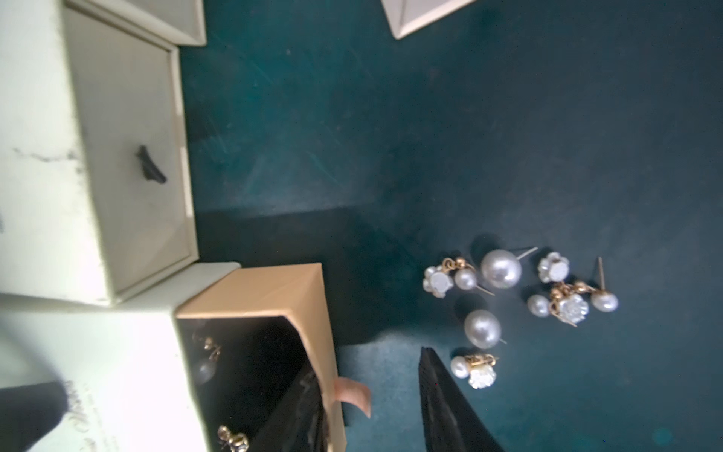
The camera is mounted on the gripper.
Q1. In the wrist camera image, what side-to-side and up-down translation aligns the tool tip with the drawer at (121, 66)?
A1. left 2.9 inches / up 3.7 inches

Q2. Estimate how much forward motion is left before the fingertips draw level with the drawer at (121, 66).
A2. 1.0 inches

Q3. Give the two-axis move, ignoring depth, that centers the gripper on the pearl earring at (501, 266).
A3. right 2.0 inches / up 1.3 inches

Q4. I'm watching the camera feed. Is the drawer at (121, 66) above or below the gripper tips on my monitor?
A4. above

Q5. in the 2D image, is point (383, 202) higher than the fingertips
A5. yes

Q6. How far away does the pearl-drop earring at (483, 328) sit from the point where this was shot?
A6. 4.0 inches

